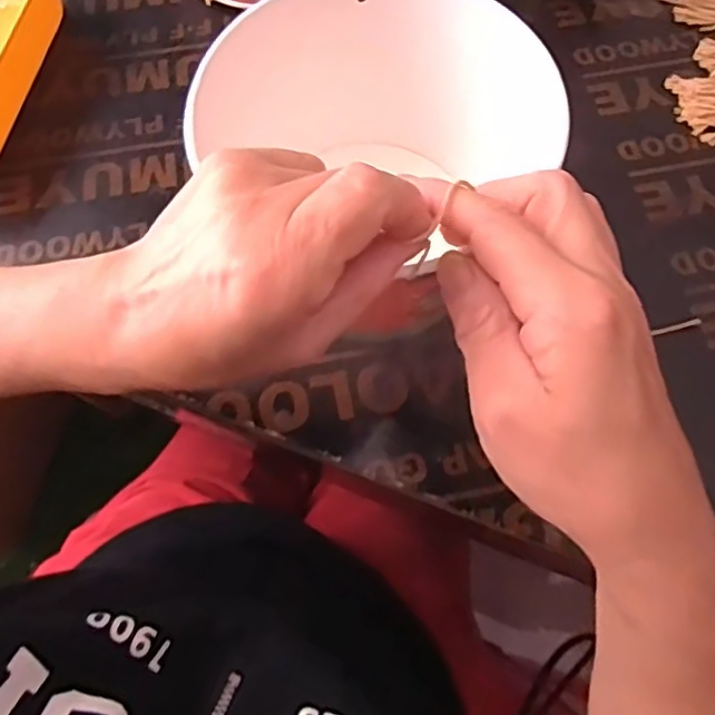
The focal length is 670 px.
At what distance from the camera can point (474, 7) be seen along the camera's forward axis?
1.075 ft

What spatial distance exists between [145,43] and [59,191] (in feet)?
0.429

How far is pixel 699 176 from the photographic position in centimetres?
41.9

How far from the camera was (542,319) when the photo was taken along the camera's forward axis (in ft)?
0.693

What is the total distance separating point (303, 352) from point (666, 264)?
0.883 ft

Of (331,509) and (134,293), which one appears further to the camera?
(331,509)

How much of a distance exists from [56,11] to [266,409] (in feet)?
1.040

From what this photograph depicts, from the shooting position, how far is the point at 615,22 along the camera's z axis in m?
0.454

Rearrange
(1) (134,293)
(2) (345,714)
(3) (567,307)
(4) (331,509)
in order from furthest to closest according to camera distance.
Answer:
(4) (331,509) → (2) (345,714) → (1) (134,293) → (3) (567,307)

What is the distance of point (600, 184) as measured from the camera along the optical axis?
0.415 meters

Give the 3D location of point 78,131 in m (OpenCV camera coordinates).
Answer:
(-0.188, -0.154, 0.421)

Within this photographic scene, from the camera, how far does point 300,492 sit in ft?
2.198

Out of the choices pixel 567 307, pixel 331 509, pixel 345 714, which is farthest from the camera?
pixel 331 509

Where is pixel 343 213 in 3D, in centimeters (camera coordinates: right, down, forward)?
(-0.4, -4.5, 19.5)

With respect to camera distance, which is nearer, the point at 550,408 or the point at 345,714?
the point at 550,408

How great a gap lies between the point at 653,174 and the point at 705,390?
0.138 meters

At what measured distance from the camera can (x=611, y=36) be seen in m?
0.451

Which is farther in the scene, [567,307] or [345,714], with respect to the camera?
[345,714]

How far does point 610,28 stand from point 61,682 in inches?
19.48

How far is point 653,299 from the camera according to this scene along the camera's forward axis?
39.3 cm

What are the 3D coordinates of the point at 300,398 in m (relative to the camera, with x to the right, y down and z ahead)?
(-0.032, 0.016, 0.379)

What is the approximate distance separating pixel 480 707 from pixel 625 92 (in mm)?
453

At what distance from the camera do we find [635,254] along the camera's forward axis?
1.316 ft
